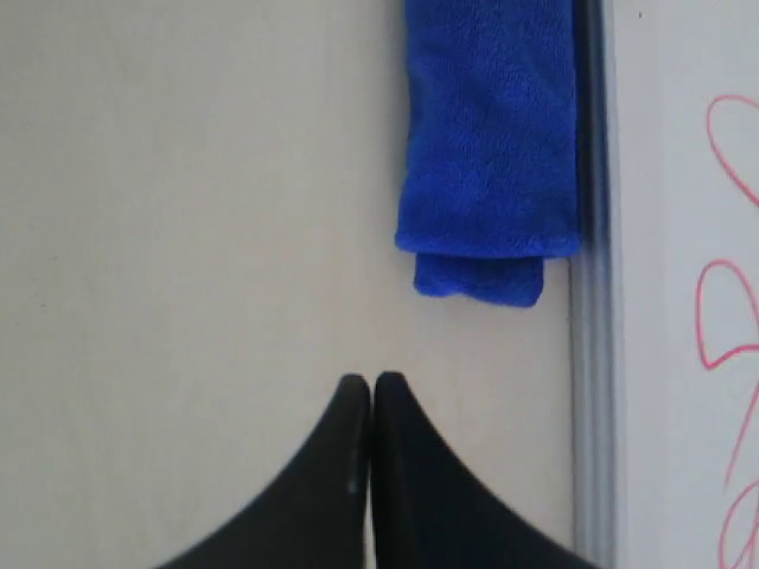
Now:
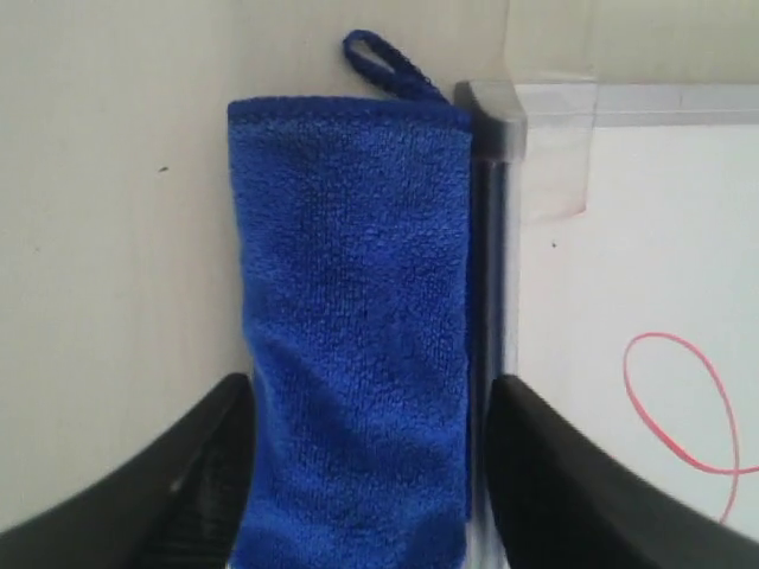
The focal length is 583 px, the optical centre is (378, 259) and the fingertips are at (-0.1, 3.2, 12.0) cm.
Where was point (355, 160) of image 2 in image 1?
out of view
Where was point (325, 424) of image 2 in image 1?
[472, 96]
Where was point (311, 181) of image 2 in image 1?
out of view
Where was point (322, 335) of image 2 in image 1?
[469, 26]
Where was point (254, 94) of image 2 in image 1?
out of view
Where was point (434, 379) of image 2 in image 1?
[552, 77]
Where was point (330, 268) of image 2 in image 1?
out of view
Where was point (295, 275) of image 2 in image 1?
out of view
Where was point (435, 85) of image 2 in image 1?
out of view
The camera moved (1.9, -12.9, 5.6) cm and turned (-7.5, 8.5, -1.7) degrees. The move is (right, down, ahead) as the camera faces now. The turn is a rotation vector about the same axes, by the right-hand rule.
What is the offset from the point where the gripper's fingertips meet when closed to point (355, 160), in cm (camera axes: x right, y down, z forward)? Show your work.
In image 1: out of view, so can't triangulate
Estimated depth ≈ 13.9 cm
Right of the camera = (x - centre x) * depth / focal length = (355 - 378) * 13.9 / 583 = -0.5 cm
Down from the camera = (y - centre y) * depth / focal length = (160 - 259) * 13.9 / 583 = -2.4 cm
From the fingertips = (right, down, depth) - fingertips = (-0.5, -2.4, 13.9) - (-0.1, 3.2, 12.0) = (-0.4, -5.6, 1.9) cm
Between the fingers? no
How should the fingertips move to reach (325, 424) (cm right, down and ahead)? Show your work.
In image 1: (472, 96)
Lens distortion: small
With the camera's turn undone = (472, 96) rotated by (7.5, -8.5, 1.7) degrees = (393, 15)
Parallax in y = 15 - 424 = -409 px
Pixels from centre = 15 - 259 = -244 px
Depth = (focal length * move down - pixels from centre * move ahead) / parallax = (583 * (-12.9) - (-244) * 5.6) / (-409) = (-7520.7 - (-1366.4)) / (-409) = -6154.3 / (-409) = 15.0 cm
Right of the camera = (x - centre x) * depth / focal length = (325 - 378) * 15.0 / 583 = -1.4 cm
Down from the camera = (y - centre y) * depth / focal length = (424 - 259) * 15.0 / 583 = 4.2 cm
From the fingertips = (right, down, depth) - fingertips = (-1.4, 4.2, 15.0) - (-0.1, 3.2, 12.0) = (-1.3, 1.0, 3.0) cm
Between the fingers? no
